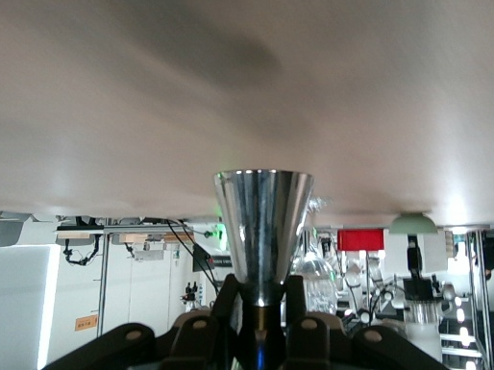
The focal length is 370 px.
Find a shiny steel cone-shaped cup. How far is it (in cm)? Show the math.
Location: (262, 203)
Endpoints: (263, 170), (263, 306)
Size in pixels = 306 − 170 = 136 px
Actual size ≈ 4.9 cm
Depth = focal length × actual size / size in pixels = 370 × 4.9 / 136 = 13.3 cm
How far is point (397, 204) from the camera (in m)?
0.716
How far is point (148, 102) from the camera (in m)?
0.171
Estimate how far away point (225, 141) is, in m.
0.243
